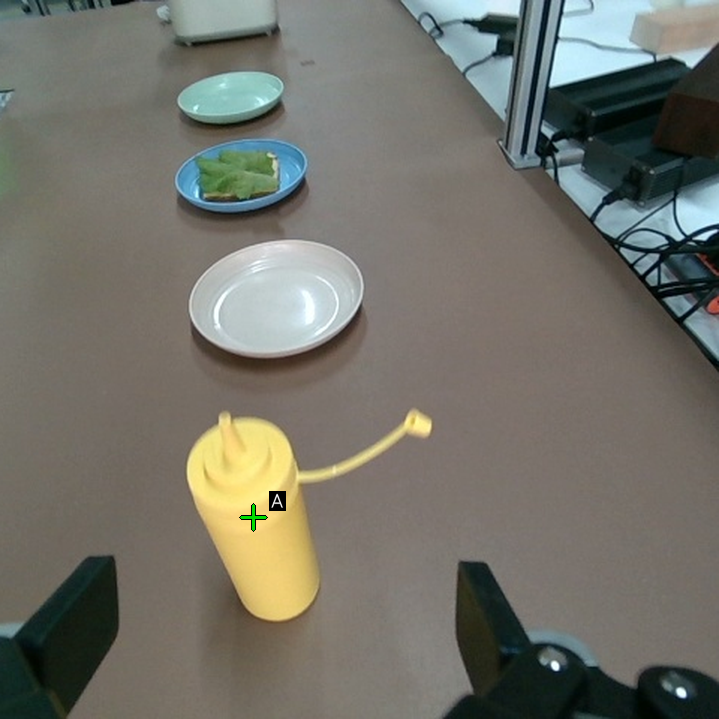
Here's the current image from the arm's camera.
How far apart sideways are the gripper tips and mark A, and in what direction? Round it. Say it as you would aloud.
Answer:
left: three centimetres
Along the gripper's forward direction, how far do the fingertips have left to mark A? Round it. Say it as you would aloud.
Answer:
fourteen centimetres
